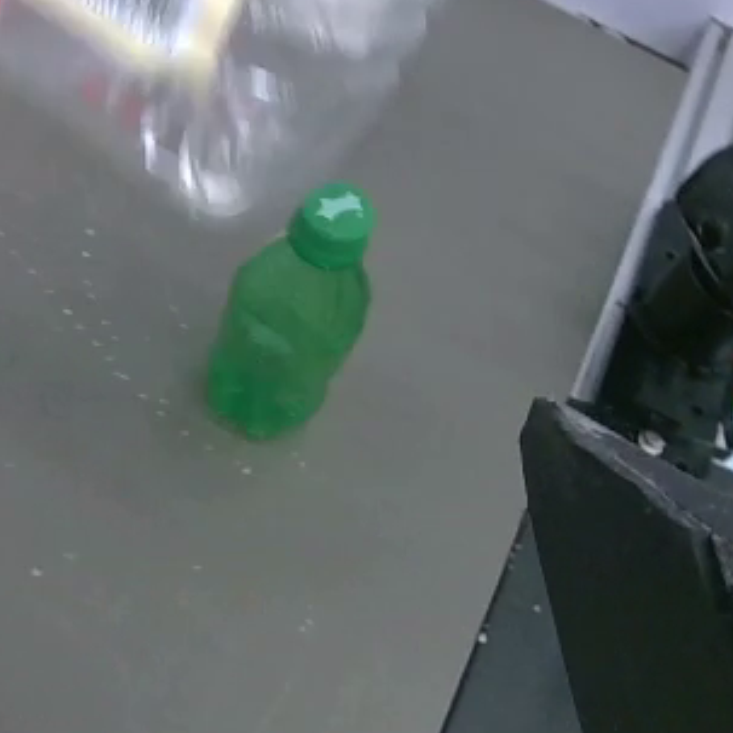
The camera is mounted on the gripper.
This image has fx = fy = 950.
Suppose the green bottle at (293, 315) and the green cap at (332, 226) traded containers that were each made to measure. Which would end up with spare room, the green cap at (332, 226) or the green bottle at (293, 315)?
the green cap
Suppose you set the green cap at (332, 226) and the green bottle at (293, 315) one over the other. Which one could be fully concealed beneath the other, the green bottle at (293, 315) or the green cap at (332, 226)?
the green cap
